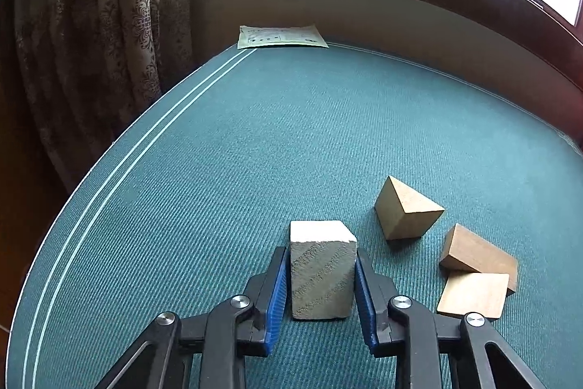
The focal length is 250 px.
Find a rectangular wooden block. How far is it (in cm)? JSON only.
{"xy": [468, 292], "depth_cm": 11.3}
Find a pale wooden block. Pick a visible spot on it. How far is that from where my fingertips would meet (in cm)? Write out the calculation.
Where the fingertips would meet: at (318, 254), depth ≈ 13.1 cm
Pale wooden block: at (405, 213), depth ≈ 12.6 cm
Ahead = object depth - fingertip depth = 12.6 - 13.1 = -0.5 cm
Right of the fingertips ≈ 4.6 cm
Down from the fingertips ≈ -2.2 cm
Straight-line distance = √(ahead² + right² + down²) = √((-0.5)² + 4.6² + (-2.2)²) = 5.1 cm
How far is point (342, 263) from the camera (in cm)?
10.9
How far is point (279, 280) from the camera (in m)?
0.096
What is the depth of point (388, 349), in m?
0.065
